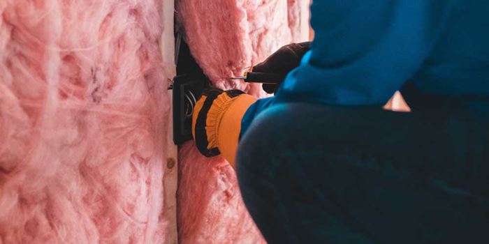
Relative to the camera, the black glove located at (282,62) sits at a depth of 109 cm.
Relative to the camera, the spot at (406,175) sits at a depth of 78 cm.
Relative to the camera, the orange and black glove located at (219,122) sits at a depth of 111 cm.
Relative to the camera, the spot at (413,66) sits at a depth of 79 cm.
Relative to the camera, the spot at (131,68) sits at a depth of 107 cm.
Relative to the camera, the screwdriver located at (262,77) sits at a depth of 109 cm.
